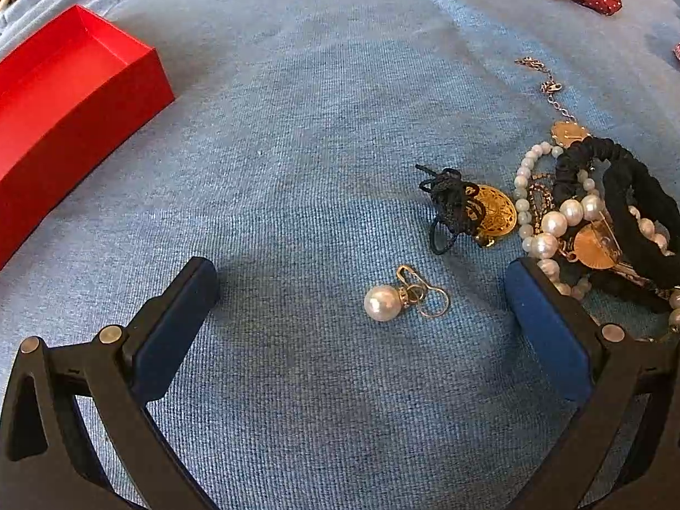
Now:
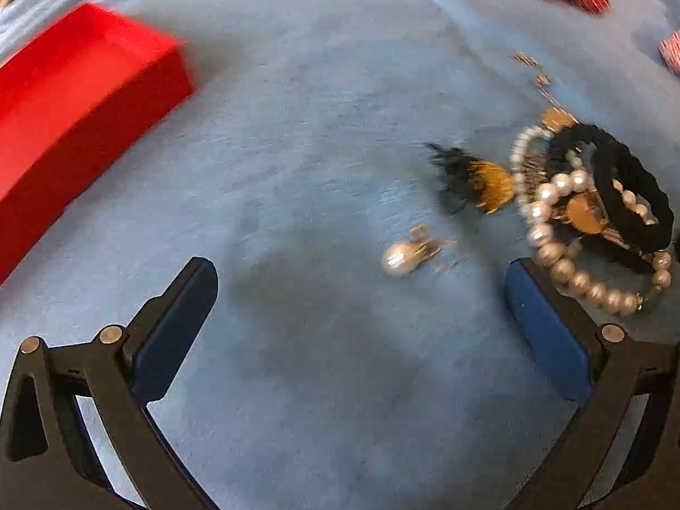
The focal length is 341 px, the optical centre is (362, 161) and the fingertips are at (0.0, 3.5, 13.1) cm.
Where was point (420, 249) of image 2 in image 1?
[403, 294]
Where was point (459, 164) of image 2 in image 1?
[452, 190]
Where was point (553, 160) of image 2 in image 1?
[562, 183]
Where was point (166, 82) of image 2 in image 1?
[147, 86]
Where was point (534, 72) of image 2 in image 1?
[541, 78]
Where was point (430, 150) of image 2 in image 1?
[421, 172]
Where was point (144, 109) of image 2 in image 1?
[125, 114]
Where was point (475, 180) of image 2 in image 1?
[472, 208]
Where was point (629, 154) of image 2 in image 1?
[647, 174]
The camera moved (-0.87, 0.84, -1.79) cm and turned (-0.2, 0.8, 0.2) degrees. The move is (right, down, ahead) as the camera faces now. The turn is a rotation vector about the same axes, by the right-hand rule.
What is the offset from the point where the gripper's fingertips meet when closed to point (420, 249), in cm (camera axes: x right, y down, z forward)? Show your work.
Match in image 1: (403, 294)
Lens distortion: too large to triangulate
Depth: about 12.5 cm
Right of the camera: about 2.2 cm
Down from the camera: about 3.4 cm
Offset = (right, down, depth) - fingertips = (2.2, 3.4, 12.5) - (0.0, 3.5, 13.1) = (2.2, -0.1, -0.6) cm
Would closing now pinch that exact spot? maybe
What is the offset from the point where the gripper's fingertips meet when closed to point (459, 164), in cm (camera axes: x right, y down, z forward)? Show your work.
Match in image 1: (452, 190)
Lens distortion: small
Without the rotation = (452, 190) rotated by (0.2, -0.8, -0.2) degrees = (447, 188)
Disparity in y = 188 - 164 = 24 px
Pixels from centre = 188 - 161 = 27 px
Depth = (focal length * move down - pixels from centre * move ahead) / disparity = (341 * 0.84 - 27 * (-1.79)) / 24 = (286.44 - (-48.33)) / 24 = 334.77 / 24 = 13.9 cm
Right of the camera = (x - centre x) * depth / focal length = (459 - 362) * 13.9 / 341 = 4.0 cm
Down from the camera = (y - centre y) * depth / focal length = (164 - 161) * 13.9 / 341 = 0.1 cm
Offset = (right, down, depth) - fingertips = (4.0, 0.1, 13.9) - (0.0, 3.5, 13.1) = (4.0, -3.4, 0.8) cm
Would closing now pinch that exact spot? no
